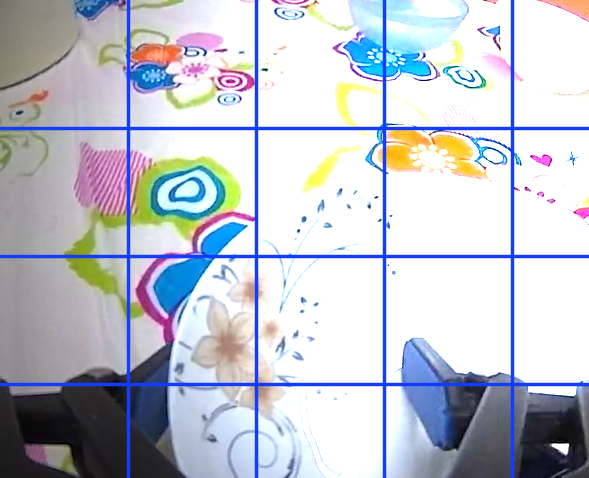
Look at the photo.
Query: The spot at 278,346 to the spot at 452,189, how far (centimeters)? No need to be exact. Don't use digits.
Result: Nine centimetres.
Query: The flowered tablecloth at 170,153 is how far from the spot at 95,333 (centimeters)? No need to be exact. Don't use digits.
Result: Eleven centimetres.
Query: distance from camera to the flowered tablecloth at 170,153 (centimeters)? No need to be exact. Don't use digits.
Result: Twenty-seven centimetres.
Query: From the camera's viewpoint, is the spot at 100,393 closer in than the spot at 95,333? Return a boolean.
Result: True
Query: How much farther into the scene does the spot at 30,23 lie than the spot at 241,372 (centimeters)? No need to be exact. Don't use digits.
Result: Fifteen centimetres.
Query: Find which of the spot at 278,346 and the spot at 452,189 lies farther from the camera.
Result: The spot at 452,189.
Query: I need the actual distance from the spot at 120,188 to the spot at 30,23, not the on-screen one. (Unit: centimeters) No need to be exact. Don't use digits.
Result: Fifteen centimetres.
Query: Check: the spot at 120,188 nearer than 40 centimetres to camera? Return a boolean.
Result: True
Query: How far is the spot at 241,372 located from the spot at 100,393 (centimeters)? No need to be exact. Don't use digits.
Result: Six centimetres.
